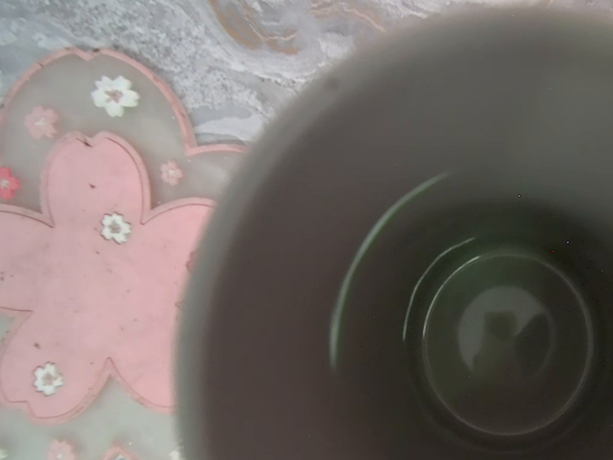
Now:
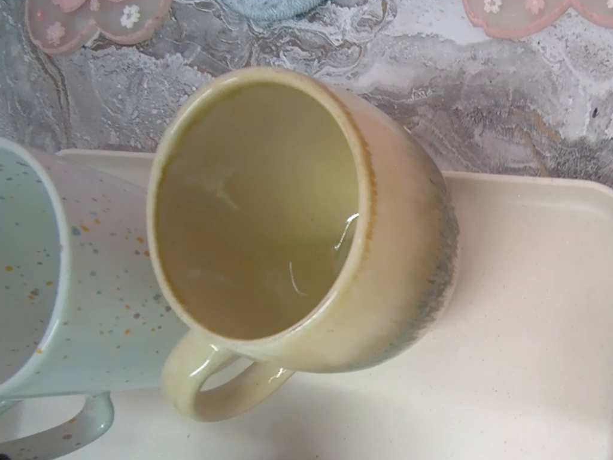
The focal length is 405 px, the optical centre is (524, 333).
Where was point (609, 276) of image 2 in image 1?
out of view
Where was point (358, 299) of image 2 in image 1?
out of view
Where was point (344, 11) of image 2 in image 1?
out of view
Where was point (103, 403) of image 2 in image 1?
out of view
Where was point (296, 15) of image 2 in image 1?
out of view
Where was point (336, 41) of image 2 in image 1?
out of view
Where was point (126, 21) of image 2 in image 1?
out of view
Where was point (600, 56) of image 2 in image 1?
out of view
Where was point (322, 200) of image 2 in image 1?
out of view
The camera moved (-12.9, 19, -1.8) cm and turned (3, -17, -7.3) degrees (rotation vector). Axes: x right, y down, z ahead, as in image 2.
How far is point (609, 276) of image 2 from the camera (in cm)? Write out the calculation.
Same point in image 1: out of view, so can't triangulate
Estimated depth ~ 19.3 cm
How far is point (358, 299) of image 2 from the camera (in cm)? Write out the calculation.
Same point in image 1: out of view, so can't triangulate
Estimated depth ~ 12.7 cm
